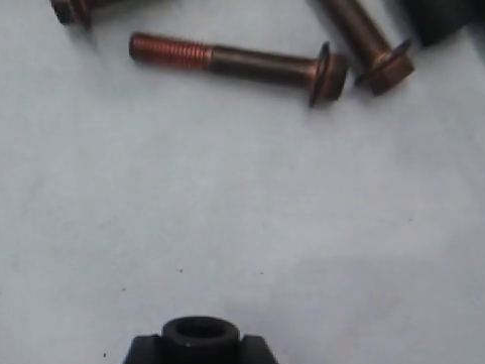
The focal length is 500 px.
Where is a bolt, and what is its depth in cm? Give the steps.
Pixel: (323, 75)
Edges: (162, 65), (345, 76)
Size in pixels = sqrt((345 - 162)^2 + (76 - 65)^2) = 183 px
Actual size: about 6.1 cm
Depth = focal length * actual size / size in pixels = 500 * 6.1 / 183 = 16.7 cm
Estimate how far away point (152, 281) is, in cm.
19.6
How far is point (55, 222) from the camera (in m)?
0.19
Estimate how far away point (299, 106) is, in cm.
17.5
